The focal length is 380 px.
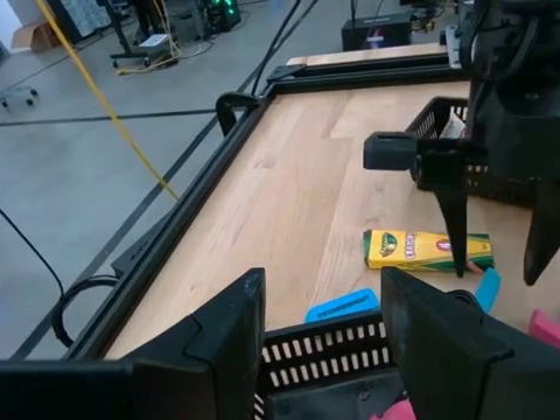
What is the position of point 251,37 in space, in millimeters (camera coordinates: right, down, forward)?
(-346, -2086, 4595)

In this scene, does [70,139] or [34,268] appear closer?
[34,268]

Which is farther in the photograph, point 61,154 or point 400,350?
point 61,154

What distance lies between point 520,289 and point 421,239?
0.083 m

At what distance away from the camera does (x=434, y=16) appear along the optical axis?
3.205 meters

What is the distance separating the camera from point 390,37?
9.342 ft

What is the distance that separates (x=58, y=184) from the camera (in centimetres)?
262.8

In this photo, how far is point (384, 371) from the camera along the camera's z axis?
0.834ft

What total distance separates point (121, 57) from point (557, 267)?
17.380 feet

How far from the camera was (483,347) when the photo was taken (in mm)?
61

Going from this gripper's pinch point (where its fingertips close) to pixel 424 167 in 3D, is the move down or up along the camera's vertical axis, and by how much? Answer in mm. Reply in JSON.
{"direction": "up", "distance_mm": 47}

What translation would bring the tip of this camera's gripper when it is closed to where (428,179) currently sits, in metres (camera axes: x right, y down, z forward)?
(0.081, -0.039, 0.125)

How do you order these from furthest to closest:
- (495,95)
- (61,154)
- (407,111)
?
(61,154)
(407,111)
(495,95)

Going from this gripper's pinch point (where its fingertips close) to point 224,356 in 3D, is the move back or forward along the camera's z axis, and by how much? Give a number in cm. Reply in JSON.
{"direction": "back", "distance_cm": 4.5}

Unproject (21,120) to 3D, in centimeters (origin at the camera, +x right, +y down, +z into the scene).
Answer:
(-267.7, -92.4, 392.7)

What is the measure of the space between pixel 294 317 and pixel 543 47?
24.1 centimetres

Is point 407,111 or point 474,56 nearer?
point 474,56

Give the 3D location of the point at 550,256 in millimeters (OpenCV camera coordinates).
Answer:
(172, 29, 235)

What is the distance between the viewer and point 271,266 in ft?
1.176

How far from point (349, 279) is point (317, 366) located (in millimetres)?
94

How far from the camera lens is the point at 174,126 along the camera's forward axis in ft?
9.892

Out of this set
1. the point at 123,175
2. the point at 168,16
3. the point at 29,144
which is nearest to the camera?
the point at 123,175

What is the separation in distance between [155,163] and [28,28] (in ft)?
16.174

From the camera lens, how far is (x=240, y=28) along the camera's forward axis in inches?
198.24

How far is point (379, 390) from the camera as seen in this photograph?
0.247 meters

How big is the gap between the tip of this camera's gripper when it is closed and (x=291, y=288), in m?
0.229

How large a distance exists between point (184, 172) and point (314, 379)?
2.297 m
